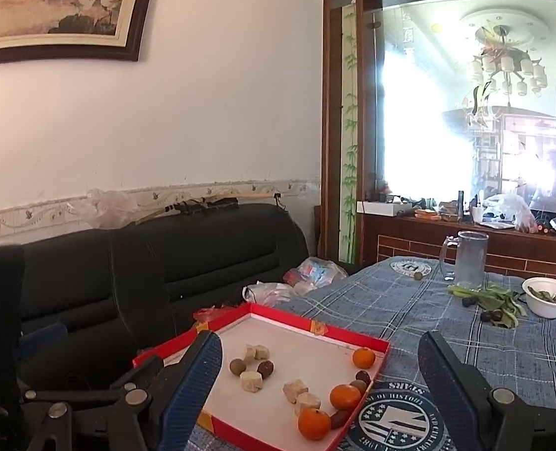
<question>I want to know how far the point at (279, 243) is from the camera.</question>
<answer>Looking through the camera, the point at (279, 243) is about 150.8 centimetres away.</answer>
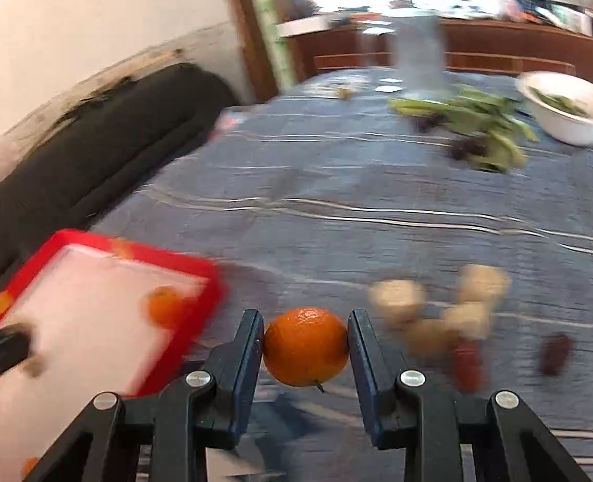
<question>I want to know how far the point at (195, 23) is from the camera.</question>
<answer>Looking through the camera, the point at (195, 23) is about 125.6 centimetres away.</answer>
